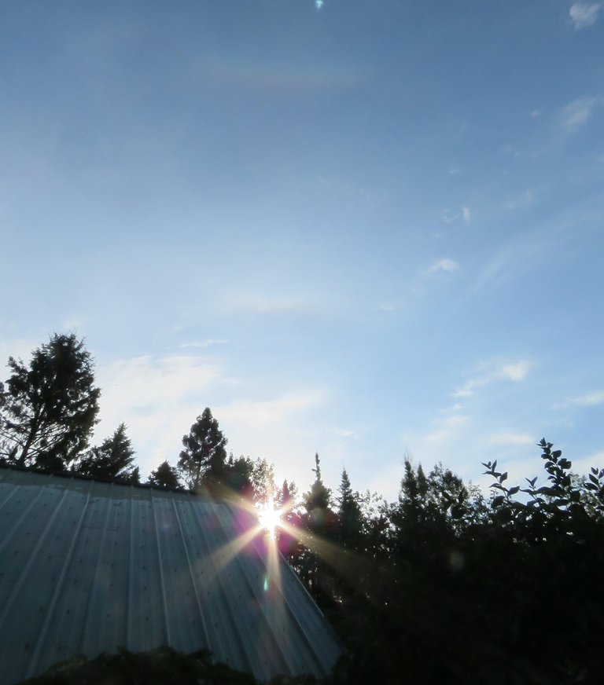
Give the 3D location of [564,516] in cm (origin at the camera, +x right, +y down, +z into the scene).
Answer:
(219, 146, 363)

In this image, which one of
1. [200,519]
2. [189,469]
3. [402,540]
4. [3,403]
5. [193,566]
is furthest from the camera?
[189,469]

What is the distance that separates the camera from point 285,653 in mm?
5438

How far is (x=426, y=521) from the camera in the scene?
4320 mm

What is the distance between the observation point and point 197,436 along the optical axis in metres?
40.8

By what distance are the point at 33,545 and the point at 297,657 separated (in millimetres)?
4084

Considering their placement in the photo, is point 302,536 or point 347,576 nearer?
point 347,576

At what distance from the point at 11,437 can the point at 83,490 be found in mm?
17265

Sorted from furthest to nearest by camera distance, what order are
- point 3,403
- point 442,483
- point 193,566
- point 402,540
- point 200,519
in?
point 3,403 → point 200,519 → point 193,566 → point 442,483 → point 402,540

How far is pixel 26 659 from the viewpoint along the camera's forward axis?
413 centimetres

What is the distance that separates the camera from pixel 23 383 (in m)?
24.0

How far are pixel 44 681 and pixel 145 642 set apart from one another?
6.59 feet

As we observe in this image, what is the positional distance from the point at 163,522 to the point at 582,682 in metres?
7.44

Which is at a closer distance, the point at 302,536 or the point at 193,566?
the point at 193,566

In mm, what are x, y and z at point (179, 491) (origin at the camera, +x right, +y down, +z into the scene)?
(-3112, 3792, 11039)

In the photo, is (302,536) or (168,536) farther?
(302,536)

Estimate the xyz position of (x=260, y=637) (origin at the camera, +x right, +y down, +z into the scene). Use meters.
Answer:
(-0.53, 3.78, 5.55)

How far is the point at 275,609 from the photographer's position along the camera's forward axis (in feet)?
21.0

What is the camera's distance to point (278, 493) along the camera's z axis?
1809 inches

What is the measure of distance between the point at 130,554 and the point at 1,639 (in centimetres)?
243

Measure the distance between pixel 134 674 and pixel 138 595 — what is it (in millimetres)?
2753

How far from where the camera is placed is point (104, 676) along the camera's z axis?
123 inches

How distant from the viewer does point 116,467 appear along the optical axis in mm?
27812
